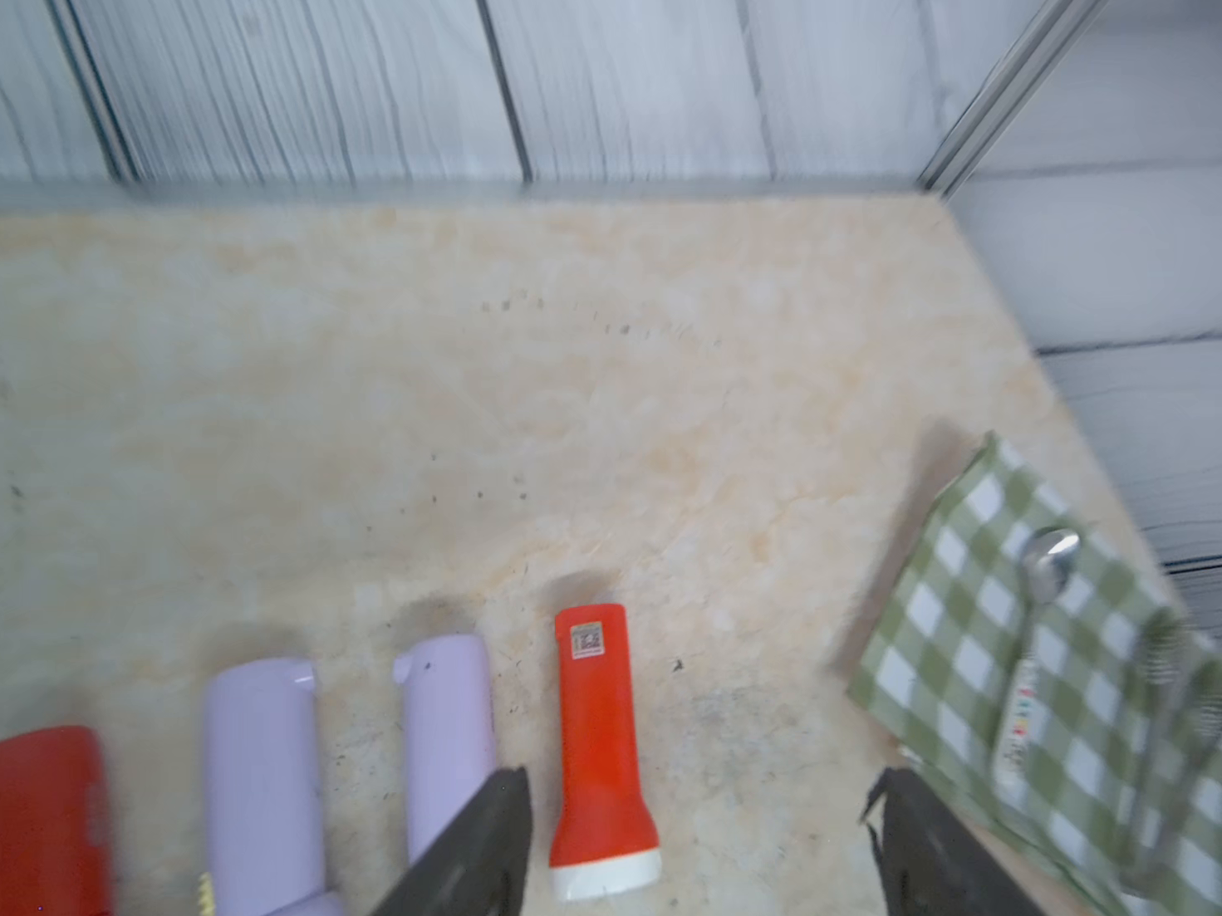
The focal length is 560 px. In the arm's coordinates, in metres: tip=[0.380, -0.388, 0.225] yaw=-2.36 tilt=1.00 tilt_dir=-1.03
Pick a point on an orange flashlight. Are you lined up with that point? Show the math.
Orange flashlight: at (596, 736)
Spot straight below the gripper: (540, 786)
Error right in the picture ≈ 0.020 m
Error up in the picture ≈ 0.018 m
Picture right, in the arm's axes = (cos(yaw), sin(yaw)) = (cos(-2.36), sin(-2.36)) = (-0.710, -0.704)
Picture up, in the arm's axes = (-sin(yaw), cos(yaw)) = (0.704, -0.710)
Move = error right · picture right + error up · picture up = 0.020 · (-0.710, -0.704) + 0.018 · (0.704, -0.710) = (-0.002, -0.027) m
Target = tip + move = (0.380, -0.388) + (-0.002, -0.027) = (0.378, -0.415) m
Length of the move = √((-0.002)² + (-0.027)²) = 0.027 m
Lined up (within 0.02 m)? 0.027 ≥ 0.02, so no
